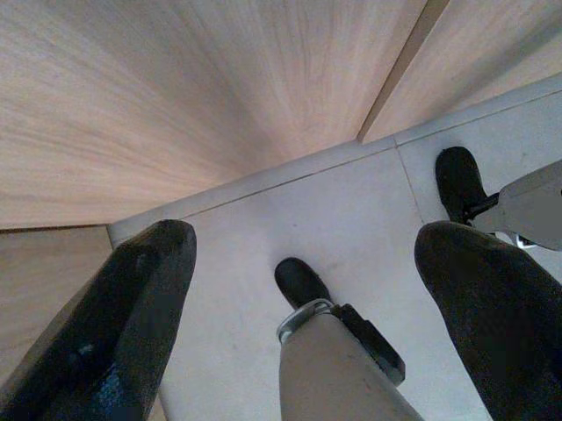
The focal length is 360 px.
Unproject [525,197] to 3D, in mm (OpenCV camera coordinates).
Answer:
(281, -11, 406)

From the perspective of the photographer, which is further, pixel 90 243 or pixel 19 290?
pixel 90 243

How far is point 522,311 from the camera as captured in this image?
6.3 cm

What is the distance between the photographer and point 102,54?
0.164 m

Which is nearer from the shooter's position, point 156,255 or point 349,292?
point 156,255

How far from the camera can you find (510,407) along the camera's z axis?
2.60 inches

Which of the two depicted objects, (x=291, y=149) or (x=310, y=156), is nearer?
(x=291, y=149)

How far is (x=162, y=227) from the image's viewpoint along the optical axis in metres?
0.091

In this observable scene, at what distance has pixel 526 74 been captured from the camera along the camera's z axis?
523 millimetres

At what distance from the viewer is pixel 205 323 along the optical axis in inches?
26.30

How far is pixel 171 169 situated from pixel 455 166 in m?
0.476

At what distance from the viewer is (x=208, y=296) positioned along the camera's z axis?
26.22 inches

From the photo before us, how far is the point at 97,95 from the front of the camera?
197mm

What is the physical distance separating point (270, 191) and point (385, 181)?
0.209 meters

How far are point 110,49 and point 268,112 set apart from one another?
17.8cm

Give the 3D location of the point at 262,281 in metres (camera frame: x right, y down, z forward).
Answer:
(-0.034, 0.137, 0.661)

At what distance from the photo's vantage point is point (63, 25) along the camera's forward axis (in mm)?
139

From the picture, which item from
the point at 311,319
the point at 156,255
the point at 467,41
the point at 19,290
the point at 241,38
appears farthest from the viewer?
the point at 19,290

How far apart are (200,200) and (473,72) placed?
0.469 metres

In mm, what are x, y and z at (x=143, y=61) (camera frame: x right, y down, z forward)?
(-70, -74, 181)

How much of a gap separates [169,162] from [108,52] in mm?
221

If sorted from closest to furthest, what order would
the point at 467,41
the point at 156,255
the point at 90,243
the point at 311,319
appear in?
the point at 156,255
the point at 467,41
the point at 311,319
the point at 90,243

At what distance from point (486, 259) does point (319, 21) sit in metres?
0.176
